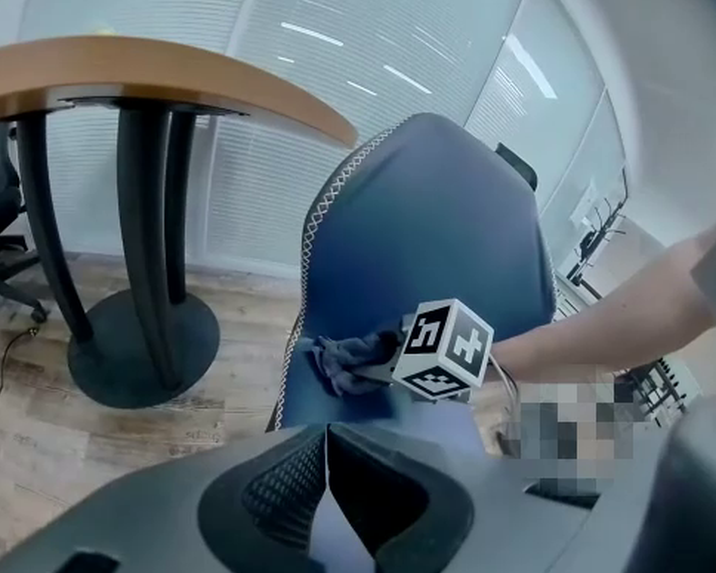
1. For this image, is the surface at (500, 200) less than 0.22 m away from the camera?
No
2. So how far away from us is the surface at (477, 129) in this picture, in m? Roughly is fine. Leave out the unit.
1.01
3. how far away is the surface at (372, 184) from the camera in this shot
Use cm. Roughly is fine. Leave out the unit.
25
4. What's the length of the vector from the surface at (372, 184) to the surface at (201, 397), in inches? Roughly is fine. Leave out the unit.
28
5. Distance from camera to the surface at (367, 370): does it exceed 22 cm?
Yes
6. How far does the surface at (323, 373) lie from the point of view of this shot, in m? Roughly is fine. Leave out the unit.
0.31
